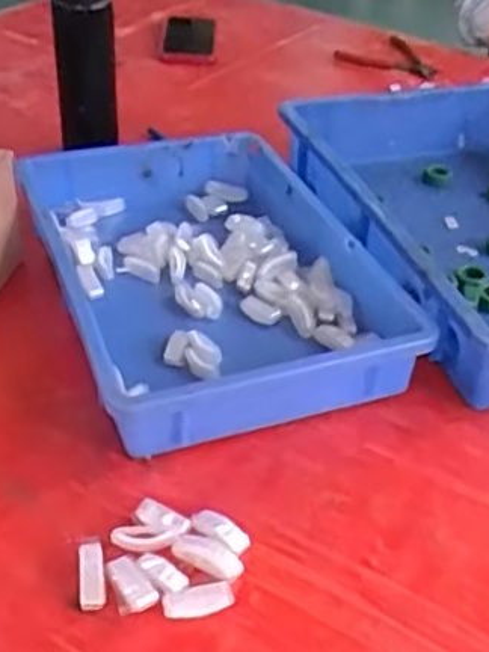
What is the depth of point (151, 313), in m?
0.694
